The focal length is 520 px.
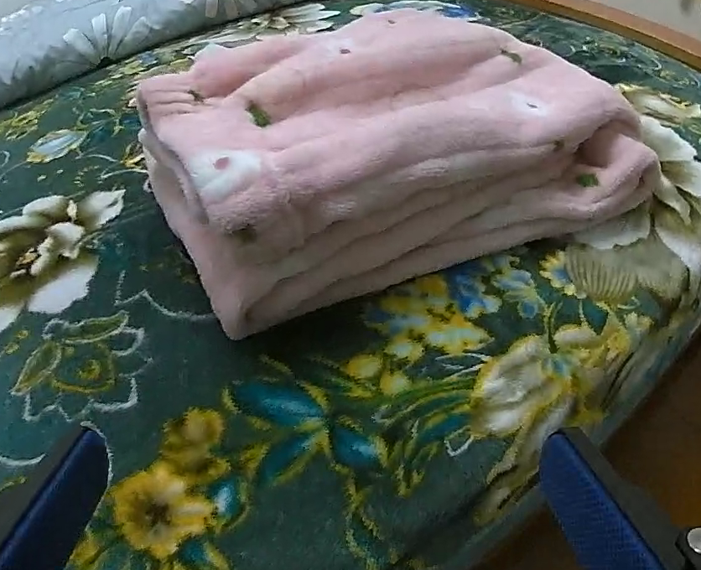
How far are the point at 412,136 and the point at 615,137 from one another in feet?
0.516

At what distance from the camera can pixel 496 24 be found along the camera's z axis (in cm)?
59.8

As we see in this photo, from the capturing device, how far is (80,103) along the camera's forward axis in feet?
1.745

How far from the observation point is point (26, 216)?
14.01 inches

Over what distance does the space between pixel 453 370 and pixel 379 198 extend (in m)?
0.087

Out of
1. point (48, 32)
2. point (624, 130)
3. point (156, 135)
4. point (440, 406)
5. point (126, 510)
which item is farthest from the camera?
point (48, 32)

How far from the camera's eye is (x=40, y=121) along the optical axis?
51.1 cm

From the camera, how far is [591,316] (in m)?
0.259

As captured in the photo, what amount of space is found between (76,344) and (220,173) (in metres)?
0.134

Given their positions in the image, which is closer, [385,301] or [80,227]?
[385,301]

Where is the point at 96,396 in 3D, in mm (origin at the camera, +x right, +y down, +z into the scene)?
(-126, 56, 230)

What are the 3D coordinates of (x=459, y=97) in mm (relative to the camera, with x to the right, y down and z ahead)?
(68, -115, 298)

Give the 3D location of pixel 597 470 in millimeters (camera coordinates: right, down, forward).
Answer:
(49, 36, 88)

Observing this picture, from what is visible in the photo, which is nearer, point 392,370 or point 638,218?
point 392,370

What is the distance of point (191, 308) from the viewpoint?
268 mm

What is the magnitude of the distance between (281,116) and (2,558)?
0.235 meters

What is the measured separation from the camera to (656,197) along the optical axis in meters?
0.324

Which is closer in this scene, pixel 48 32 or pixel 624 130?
pixel 624 130

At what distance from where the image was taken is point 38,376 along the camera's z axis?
0.237 m

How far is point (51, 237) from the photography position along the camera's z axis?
0.330 m

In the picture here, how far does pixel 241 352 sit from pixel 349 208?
3.52 inches

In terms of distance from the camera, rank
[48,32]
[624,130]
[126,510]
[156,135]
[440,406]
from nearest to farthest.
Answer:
1. [126,510]
2. [440,406]
3. [156,135]
4. [624,130]
5. [48,32]

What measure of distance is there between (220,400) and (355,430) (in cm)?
6.4
